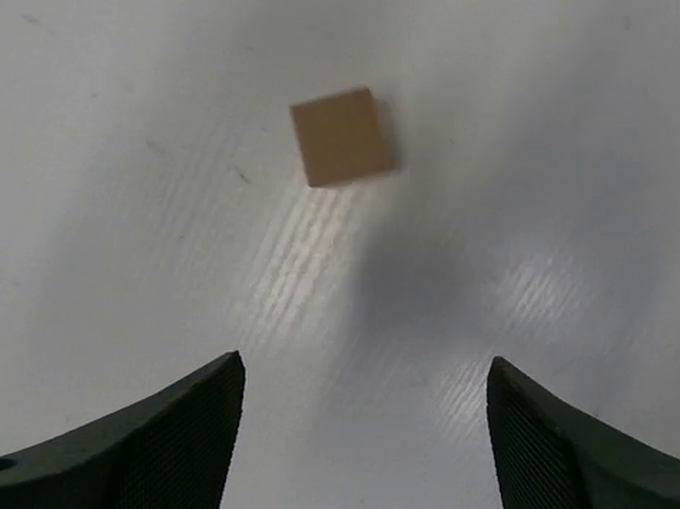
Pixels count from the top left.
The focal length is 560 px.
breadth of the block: 30 millimeters
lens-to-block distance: 200 millimeters
